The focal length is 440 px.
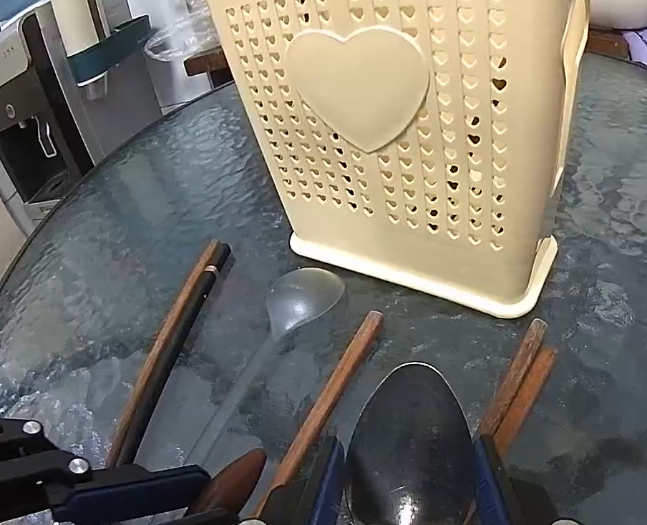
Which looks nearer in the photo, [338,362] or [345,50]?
[345,50]

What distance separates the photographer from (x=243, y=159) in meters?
0.354

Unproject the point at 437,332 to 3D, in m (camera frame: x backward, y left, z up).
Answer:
(-0.181, -0.048, -0.030)

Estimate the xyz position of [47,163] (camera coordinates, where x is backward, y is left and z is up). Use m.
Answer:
(-0.847, 0.636, 0.247)

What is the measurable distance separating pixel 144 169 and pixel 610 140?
1.345ft

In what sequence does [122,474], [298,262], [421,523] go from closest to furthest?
[421,523], [122,474], [298,262]

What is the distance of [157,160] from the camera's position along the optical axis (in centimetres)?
41.3

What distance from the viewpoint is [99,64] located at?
2.257 feet

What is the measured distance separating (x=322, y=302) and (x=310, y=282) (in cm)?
1.4

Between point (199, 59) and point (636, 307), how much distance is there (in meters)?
0.849

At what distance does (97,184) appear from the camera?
422 millimetres

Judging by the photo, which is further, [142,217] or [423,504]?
[142,217]

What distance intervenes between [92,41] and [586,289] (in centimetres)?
84.8

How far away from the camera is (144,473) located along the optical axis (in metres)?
0.130

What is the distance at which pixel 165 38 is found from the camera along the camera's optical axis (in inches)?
31.75

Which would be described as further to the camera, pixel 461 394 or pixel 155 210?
pixel 155 210

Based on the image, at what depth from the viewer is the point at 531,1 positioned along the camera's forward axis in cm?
9.0

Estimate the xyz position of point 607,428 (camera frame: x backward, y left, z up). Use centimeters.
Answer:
(-12.9, -10.3, -5.9)

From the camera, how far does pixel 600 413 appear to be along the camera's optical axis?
0.441ft

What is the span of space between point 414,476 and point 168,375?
5.64 inches

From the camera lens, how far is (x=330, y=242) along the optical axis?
22.2 centimetres

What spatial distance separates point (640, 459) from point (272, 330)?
16.8 centimetres

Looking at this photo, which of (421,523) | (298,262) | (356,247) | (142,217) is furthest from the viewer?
(142,217)
